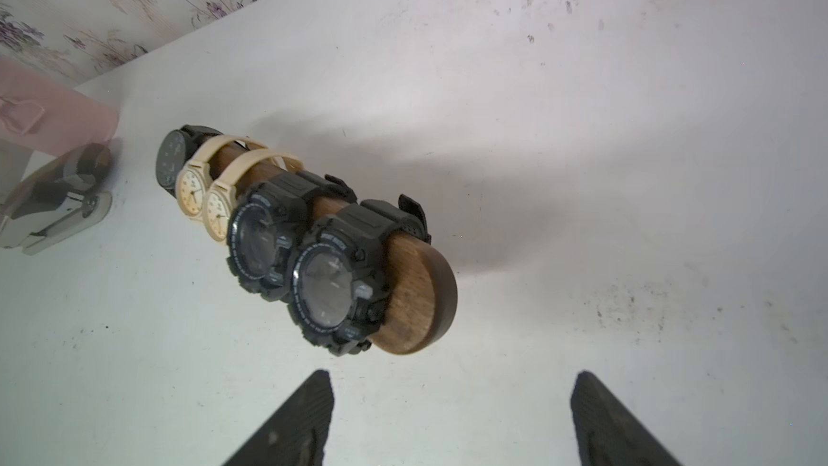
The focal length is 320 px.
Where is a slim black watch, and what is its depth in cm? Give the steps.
Position in the image: (181, 142)
Opposite edges: (158, 182), (200, 125)
Size in pixels = sqrt((200 - 158)^2 + (182 - 125)^2) = 71 px
Actual size ≈ 5.1 cm
Distance = focal length * actual size / size in pixels = 320 * 5.1 / 71 = 23.0 cm
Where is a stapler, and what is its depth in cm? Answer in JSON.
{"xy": [67, 214], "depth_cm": 38.9}
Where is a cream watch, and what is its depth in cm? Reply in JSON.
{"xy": [219, 202], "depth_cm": 19.7}
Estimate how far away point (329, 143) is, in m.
0.311
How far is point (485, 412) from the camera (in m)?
0.195
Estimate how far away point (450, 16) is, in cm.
31.2
